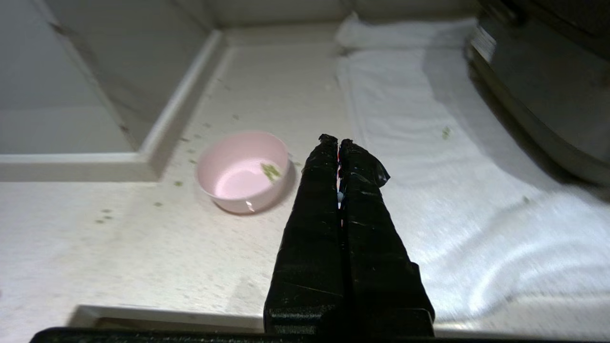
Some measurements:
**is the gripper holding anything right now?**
the fingers look nearly closed, but it's hard to tell if there's something small between them.

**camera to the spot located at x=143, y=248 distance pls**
37.6 cm

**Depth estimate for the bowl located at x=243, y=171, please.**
43.3 cm

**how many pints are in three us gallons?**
there are 24 pints in three us gallons.

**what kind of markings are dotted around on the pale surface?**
small scattered green specks

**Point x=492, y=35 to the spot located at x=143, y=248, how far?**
52.2 cm

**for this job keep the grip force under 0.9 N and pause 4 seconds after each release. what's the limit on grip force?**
0.9 N

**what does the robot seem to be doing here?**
not clear, maybe putting something in the bowl

